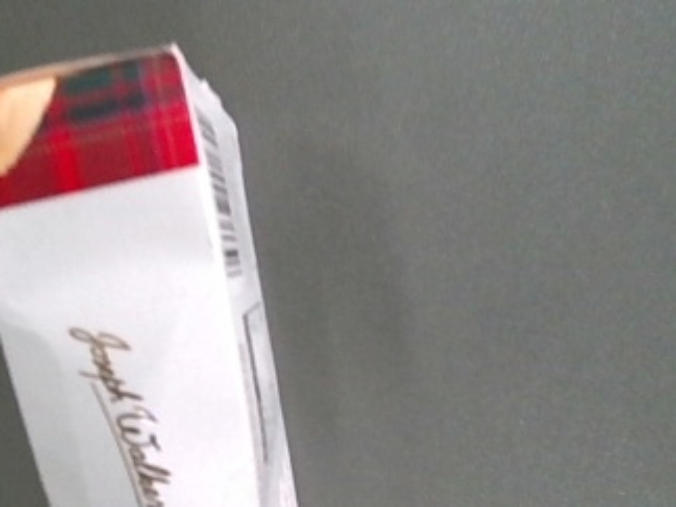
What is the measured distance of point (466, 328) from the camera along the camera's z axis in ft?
0.64

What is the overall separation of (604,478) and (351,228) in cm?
8.5

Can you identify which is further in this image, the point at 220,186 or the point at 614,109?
the point at 614,109

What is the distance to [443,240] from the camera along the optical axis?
0.20m

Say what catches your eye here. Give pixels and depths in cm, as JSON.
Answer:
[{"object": "red cookie box", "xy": [142, 439], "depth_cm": 11.8}]

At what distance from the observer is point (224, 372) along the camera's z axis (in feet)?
0.40

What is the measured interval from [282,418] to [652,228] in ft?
0.31

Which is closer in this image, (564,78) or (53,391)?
(53,391)

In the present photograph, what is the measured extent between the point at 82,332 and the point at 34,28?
106mm

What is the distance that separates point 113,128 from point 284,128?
0.08 meters

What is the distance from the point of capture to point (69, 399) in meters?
0.12

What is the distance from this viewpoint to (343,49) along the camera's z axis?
0.19 metres

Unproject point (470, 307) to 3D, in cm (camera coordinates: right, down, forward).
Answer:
(3.1, 1.3, 19.5)

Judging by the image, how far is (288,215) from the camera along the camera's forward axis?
19.5 cm

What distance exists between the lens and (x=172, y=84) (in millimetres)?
120

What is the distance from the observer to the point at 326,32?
0.637ft

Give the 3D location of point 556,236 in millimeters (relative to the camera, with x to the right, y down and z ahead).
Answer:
(50, -3, 195)
